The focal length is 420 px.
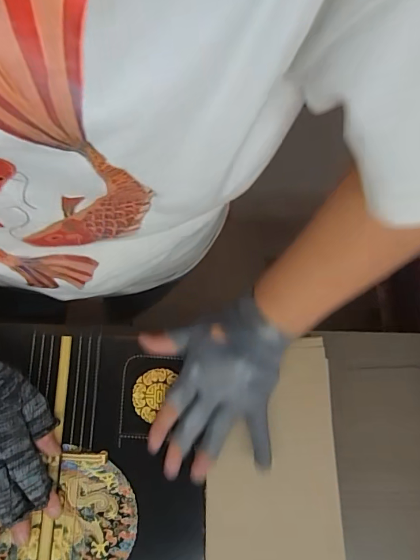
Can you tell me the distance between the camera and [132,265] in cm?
39.3

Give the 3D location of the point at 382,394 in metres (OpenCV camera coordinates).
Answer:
(0.204, 0.142, 0.530)

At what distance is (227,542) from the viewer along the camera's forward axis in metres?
0.362

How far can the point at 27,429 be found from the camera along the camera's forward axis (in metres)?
0.346

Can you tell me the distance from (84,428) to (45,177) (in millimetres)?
253

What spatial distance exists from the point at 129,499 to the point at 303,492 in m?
0.161

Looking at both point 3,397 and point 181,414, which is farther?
point 181,414

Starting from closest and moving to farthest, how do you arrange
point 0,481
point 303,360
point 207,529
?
point 0,481 → point 207,529 → point 303,360

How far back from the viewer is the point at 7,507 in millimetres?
319

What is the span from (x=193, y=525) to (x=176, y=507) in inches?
0.84

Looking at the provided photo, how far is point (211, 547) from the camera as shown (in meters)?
0.358

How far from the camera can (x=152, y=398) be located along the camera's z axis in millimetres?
402

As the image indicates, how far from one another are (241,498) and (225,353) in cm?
13.6

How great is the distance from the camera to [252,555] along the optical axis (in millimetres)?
362

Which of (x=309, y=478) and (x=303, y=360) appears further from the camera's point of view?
(x=303, y=360)

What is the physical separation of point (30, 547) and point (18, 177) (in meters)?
0.316

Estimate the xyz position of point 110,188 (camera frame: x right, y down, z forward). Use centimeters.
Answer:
(-5.9, -5.3, 25.0)

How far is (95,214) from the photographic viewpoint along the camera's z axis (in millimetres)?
290

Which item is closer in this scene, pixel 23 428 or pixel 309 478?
pixel 23 428

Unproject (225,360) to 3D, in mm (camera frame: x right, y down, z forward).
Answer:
(12, 76, 392)

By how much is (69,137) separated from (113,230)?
0.130 metres

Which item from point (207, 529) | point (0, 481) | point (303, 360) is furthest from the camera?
point (303, 360)

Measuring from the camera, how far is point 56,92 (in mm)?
170
